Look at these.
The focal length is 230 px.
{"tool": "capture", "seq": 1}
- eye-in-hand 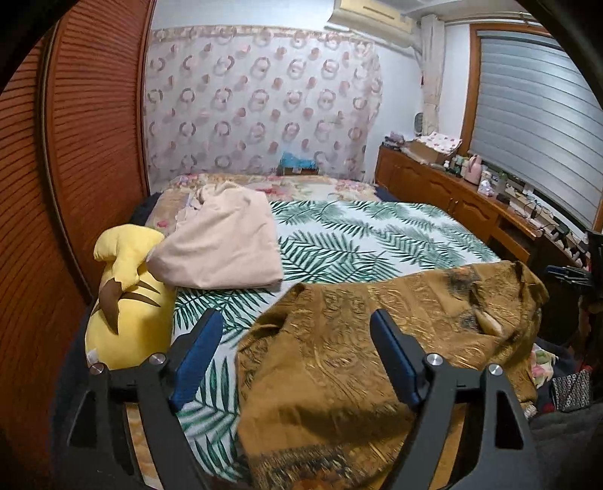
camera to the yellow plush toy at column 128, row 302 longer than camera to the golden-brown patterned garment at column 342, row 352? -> Yes
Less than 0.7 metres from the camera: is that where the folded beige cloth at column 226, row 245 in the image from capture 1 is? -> Yes
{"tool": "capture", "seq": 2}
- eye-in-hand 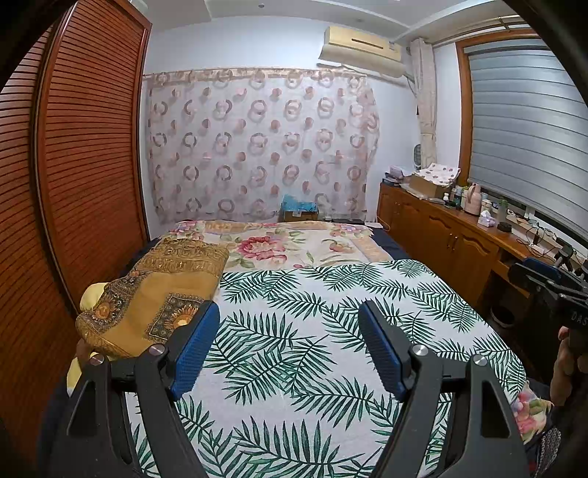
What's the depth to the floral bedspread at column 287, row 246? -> Approximately 1.251 metres
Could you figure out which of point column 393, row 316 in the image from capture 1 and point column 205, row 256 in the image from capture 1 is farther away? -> Point column 205, row 256 in the image from capture 1
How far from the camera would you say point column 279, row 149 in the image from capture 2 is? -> Approximately 1.958 metres
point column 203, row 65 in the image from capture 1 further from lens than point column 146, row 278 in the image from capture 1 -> Yes
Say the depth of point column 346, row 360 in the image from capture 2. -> Approximately 0.309 metres
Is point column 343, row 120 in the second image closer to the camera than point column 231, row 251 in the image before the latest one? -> No
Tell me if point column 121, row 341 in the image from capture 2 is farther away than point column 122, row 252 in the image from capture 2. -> No
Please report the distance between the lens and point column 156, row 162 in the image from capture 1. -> Approximately 1.777 metres
